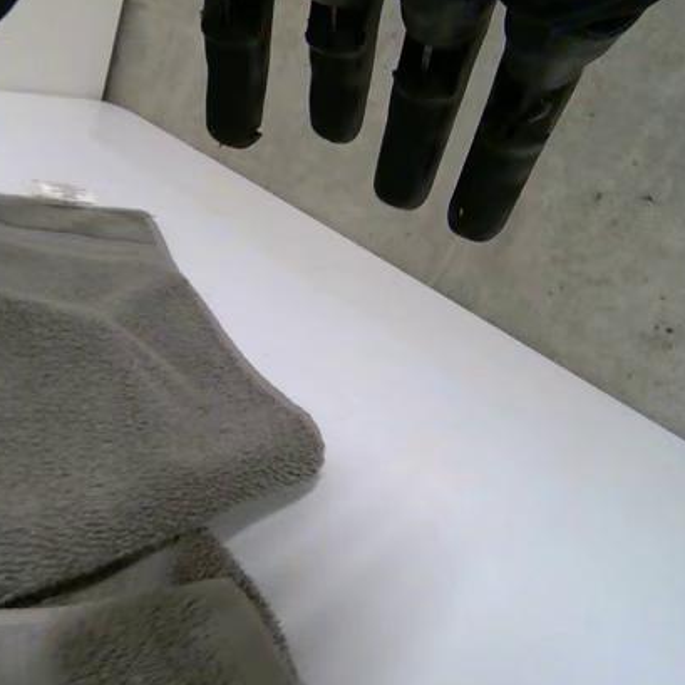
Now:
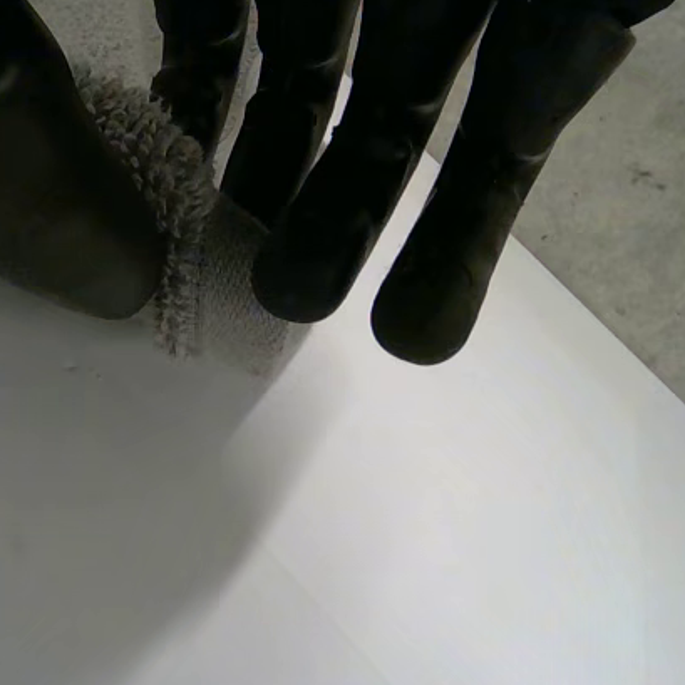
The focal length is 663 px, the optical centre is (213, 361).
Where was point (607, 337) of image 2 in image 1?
out of view
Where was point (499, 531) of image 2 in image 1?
out of view
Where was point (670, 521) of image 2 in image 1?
out of view
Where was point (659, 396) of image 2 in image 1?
out of view
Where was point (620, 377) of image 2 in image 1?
out of view
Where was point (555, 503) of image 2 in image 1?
out of view
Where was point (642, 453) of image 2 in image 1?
out of view
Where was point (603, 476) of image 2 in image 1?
out of view
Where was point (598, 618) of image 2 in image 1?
out of view
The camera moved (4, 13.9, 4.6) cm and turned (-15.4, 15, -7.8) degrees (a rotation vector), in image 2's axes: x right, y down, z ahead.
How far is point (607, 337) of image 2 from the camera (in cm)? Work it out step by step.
Match in image 1: out of view, so can't triangulate
Depth by eye ≈ 58.5 cm
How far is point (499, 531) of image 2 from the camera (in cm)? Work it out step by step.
Match in image 1: out of view, so can't triangulate
Depth by eye ≈ 25.8 cm
